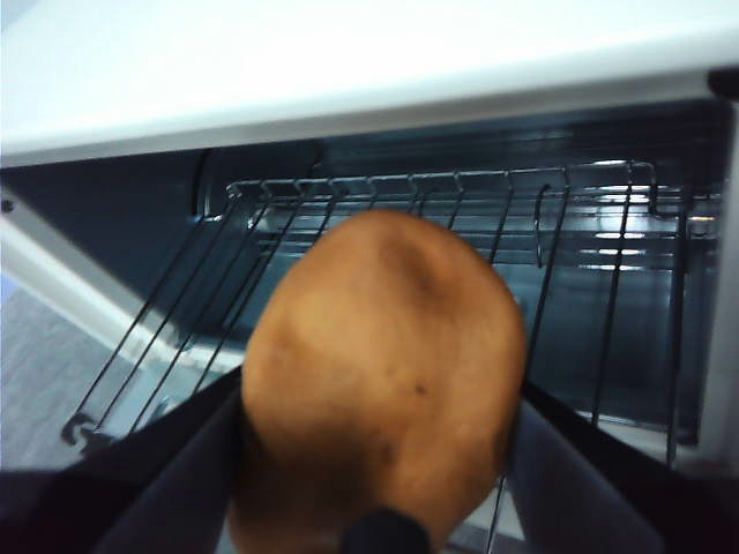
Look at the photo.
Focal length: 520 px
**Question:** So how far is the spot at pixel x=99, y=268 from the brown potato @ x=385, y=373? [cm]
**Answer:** 22.6 centimetres

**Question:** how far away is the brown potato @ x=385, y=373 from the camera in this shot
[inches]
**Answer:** 3.5 inches

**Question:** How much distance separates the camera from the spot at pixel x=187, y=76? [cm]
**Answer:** 11.3 centimetres

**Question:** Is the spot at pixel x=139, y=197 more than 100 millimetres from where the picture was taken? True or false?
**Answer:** True

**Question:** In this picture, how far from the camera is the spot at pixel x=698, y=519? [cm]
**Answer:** 6.1 centimetres

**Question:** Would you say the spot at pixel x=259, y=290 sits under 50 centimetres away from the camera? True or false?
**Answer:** True

